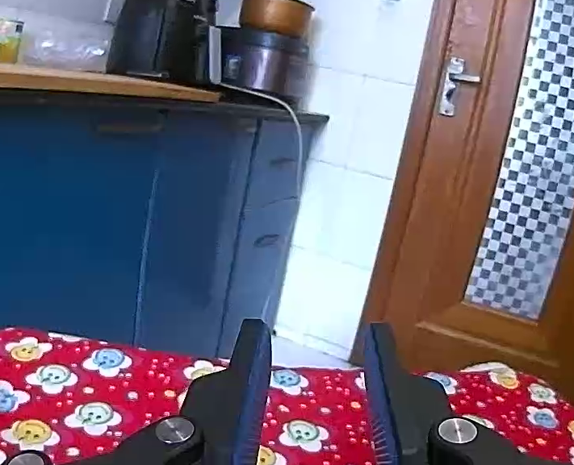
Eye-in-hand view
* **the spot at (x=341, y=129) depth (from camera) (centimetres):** 154.2
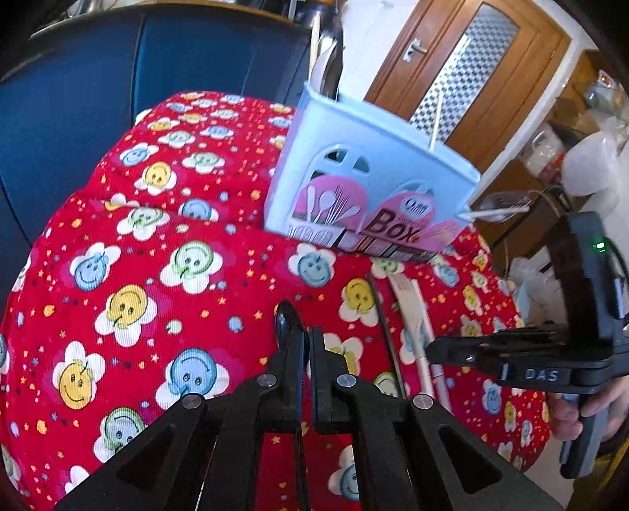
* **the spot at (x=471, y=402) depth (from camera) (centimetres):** 15.4
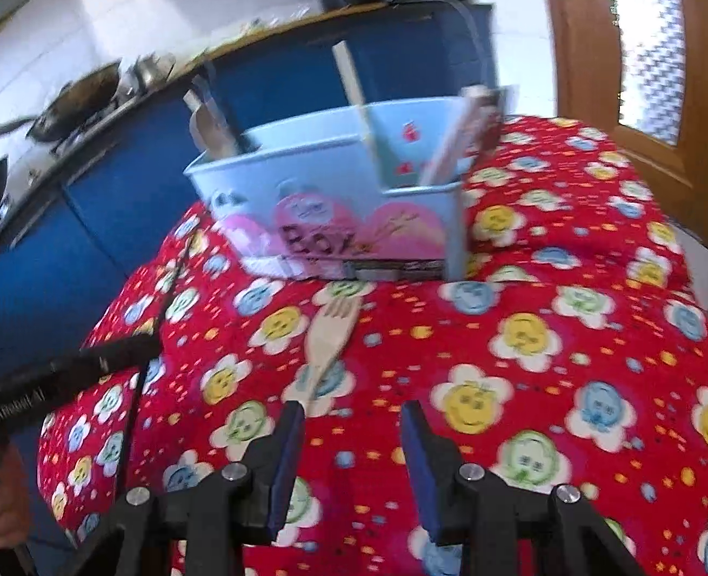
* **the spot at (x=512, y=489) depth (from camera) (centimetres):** 6.8
